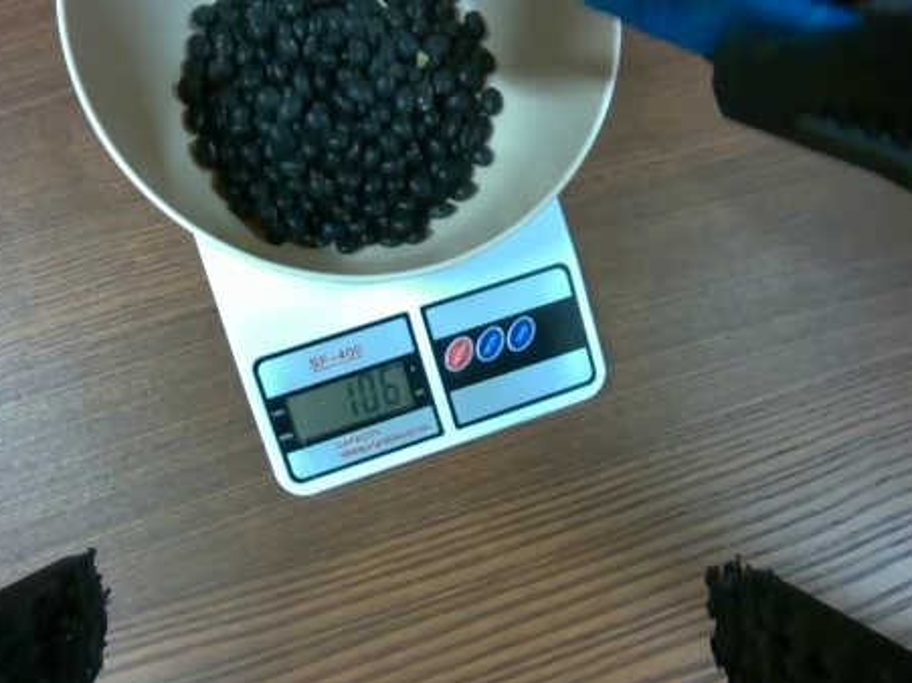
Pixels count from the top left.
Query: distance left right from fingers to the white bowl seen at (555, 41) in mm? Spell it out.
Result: Forty-seven millimetres right
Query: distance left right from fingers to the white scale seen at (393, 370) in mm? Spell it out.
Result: Thirteen millimetres left
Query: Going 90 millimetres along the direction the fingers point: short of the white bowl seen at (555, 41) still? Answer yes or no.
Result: Yes
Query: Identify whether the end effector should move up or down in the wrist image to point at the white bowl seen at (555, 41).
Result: Up
